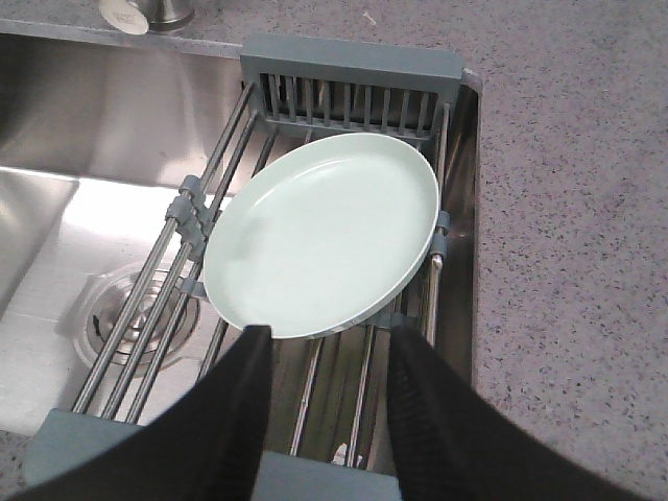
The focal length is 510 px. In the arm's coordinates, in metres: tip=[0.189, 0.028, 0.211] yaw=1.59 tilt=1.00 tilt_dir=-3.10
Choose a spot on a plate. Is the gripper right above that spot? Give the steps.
Plate: pixel (323, 234)
Where the gripper would land: (336, 479)
Gap right in the picture ≈ -0.012 m
Gap up in the picture ≈ 0.178 m
Picture right, in the arm's axes = (cos(yaw), sin(yaw)) = (cos(1.59), sin(1.59)) = (-0.019, 1.000)
Picture up, in the arm's axes = (-sin(yaw), cos(yaw)) = (-1.000, -0.019)
Move = gap right * picture right + gap up * picture up = -0.012 * (-0.019, 1.000) + 0.178 * (-1.000, -0.019) = (-0.178, -0.015) m
Target = tip + move = (0.189, 0.028) + (-0.178, -0.015) = (0.011, 0.013) m
Length of the move = sqrt((-0.178)^2 + (-0.015)^2) = 0.179 m
Lined up (within 0.02 m)? 0.179 >= 0.02, so no
